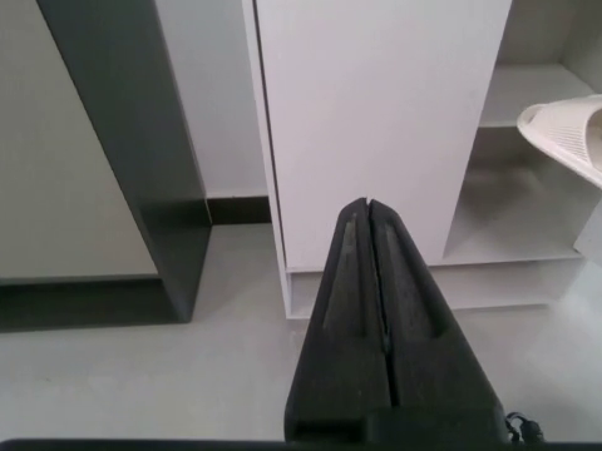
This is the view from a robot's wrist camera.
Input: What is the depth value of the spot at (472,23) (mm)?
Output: 352 millimeters
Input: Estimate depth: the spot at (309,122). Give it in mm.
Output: 416 millimeters
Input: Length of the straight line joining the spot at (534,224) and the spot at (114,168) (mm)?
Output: 577 millimeters
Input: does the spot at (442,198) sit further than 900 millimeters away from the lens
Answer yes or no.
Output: No
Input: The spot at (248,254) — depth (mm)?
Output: 741 millimeters
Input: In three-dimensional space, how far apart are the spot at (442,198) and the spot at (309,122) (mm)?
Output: 191 millimeters
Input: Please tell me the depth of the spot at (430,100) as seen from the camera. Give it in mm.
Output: 401 millimeters
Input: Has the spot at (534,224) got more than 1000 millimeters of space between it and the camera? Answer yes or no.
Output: No
